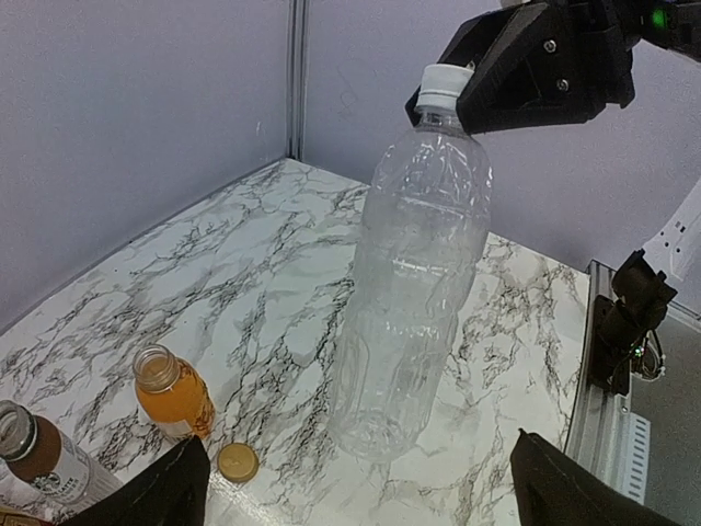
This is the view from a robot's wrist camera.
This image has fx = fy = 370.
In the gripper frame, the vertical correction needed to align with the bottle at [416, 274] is 0.019 m up.
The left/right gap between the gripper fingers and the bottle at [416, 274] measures 0.025 m to the right.
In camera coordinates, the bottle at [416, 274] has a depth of 0.159 m.
